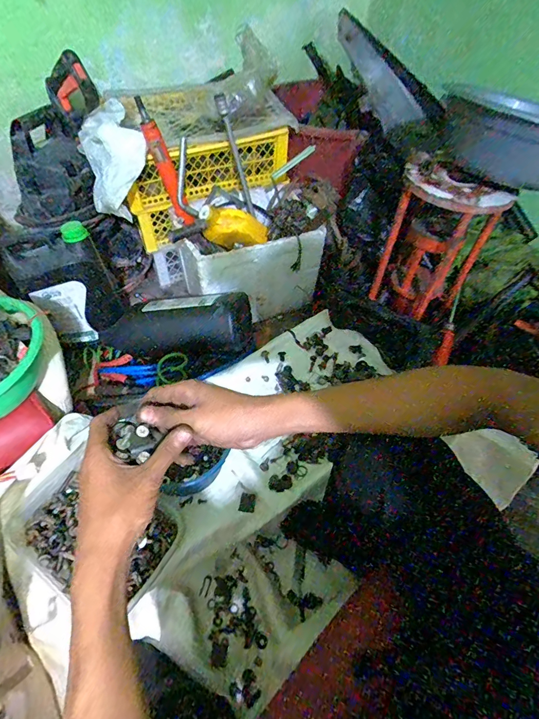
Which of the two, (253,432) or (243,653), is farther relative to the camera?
(243,653)

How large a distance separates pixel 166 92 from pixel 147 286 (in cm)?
52.6

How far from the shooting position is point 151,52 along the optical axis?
956 mm

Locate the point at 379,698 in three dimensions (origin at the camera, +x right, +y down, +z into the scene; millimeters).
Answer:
(129, 399, 438)

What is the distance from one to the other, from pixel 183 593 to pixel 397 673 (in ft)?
1.23

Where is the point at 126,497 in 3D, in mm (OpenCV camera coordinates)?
(-116, 112, 302)

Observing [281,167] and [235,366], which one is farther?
[281,167]

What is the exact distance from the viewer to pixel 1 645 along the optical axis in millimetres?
481

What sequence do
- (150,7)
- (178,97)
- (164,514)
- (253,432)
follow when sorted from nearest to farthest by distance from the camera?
(253,432) < (164,514) < (150,7) < (178,97)

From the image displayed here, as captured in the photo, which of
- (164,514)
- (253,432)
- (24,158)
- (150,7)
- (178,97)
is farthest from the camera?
(178,97)

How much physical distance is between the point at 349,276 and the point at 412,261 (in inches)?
6.76

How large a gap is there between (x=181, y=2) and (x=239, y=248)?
24.40 inches

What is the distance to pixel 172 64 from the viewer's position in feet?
3.22

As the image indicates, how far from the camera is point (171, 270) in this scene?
3.712ft

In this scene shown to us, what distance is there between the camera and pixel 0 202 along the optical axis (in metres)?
1.05

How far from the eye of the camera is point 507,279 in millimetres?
897

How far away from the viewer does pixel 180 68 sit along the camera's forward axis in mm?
991

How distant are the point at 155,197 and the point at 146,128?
0.566 ft

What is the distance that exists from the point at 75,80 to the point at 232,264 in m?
0.51

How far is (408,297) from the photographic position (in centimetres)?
95.0

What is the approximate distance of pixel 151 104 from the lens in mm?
1001

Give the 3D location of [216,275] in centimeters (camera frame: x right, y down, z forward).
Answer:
(-12.5, -19.9, 88.1)

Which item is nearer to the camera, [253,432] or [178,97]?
[253,432]
